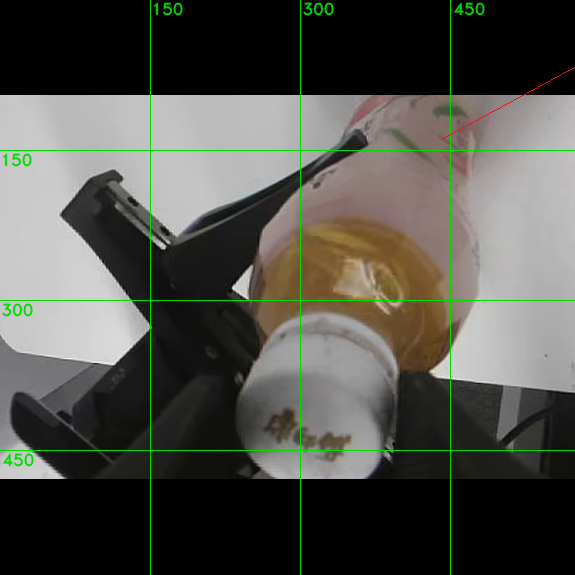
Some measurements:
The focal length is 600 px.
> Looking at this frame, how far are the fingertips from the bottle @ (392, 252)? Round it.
It measures 0.04 m.
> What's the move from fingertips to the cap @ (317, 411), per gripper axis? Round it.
0.00 m to the right, 0.01 m up and 0.01 m back.
